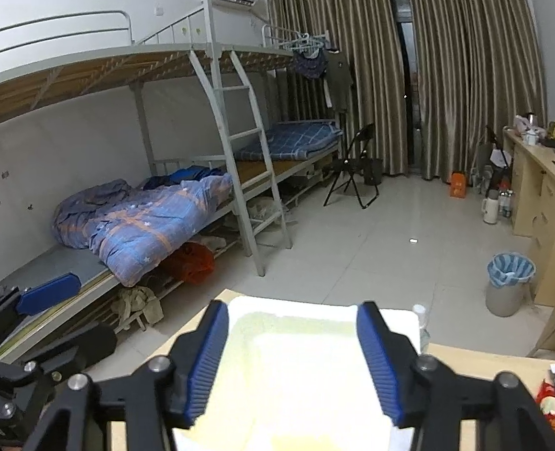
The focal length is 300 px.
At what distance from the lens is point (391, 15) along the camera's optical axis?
2.47 meters

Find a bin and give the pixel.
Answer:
(509, 283)

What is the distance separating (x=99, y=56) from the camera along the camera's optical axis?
38.68 inches

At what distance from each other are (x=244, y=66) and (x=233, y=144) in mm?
874

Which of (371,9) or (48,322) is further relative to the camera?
(371,9)

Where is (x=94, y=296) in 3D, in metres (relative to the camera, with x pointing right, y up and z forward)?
(-0.850, -0.320, 1.144)

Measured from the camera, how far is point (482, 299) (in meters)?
1.28

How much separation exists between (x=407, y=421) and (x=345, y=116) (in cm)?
357.5

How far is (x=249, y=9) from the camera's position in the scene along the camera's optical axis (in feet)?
9.68

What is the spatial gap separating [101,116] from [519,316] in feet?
10.00

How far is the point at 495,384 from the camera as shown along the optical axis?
0.06m

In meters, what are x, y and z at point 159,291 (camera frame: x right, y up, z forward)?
(-0.697, -0.384, 1.598)

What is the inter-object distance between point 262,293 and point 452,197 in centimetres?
212.7

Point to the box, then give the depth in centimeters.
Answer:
[397, 321], 22.4 centimeters

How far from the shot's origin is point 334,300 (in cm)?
154.0

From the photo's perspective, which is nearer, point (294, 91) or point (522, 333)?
point (522, 333)

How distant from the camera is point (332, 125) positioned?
326.0 centimetres

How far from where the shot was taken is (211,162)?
1935 millimetres

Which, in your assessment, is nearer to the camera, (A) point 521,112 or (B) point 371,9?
(A) point 521,112
